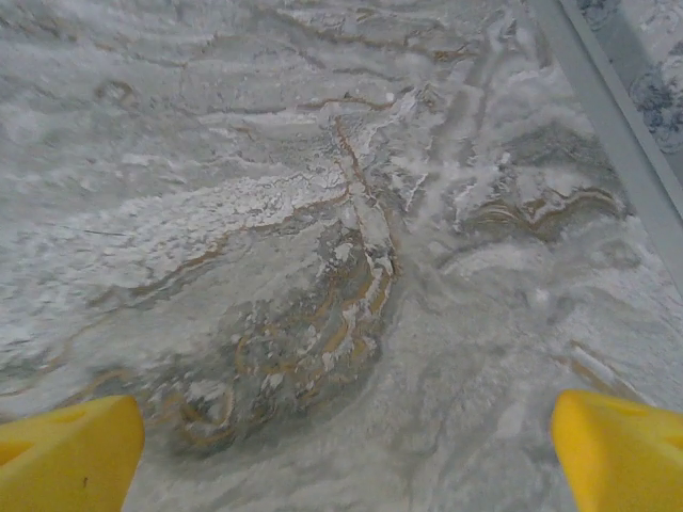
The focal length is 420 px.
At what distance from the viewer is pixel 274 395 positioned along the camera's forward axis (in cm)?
14.5

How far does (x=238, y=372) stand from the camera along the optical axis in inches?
5.74

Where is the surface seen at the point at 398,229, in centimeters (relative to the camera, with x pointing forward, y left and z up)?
(17.8, -2.4, 1.1)

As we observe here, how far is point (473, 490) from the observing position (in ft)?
0.48

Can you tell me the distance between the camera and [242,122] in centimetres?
18.4

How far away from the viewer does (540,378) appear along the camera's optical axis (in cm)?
16.5

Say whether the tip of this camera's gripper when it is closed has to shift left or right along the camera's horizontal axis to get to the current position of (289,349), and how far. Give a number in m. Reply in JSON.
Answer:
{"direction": "left", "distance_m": 0.020}

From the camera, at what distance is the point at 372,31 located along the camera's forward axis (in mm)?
219

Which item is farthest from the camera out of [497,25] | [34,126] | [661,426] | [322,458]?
[497,25]

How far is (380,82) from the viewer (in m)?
0.21

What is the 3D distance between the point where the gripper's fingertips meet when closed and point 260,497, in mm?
65

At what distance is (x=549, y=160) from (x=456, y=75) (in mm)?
65

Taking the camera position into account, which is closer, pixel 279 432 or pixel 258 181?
pixel 279 432

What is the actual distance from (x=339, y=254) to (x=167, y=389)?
0.08 meters

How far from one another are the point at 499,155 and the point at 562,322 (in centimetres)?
8.4

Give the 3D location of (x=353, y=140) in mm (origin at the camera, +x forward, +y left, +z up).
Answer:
(191, -5, 53)

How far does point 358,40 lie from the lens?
214mm

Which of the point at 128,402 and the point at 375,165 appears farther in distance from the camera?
the point at 375,165

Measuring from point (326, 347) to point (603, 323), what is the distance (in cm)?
12.2

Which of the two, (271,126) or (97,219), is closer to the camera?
(97,219)

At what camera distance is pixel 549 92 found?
22.6cm

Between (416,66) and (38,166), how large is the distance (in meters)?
0.18

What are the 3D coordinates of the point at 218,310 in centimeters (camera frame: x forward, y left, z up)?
(15.2, 4.6, -2.0)

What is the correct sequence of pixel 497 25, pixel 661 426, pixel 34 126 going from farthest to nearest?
1. pixel 497 25
2. pixel 34 126
3. pixel 661 426

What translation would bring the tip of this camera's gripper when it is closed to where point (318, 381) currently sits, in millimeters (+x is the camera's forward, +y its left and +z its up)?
(56, 10, -9)

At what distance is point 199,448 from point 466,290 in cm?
11.6

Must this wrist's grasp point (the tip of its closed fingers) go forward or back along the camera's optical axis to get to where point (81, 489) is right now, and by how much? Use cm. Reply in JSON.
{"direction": "back", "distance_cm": 1.8}
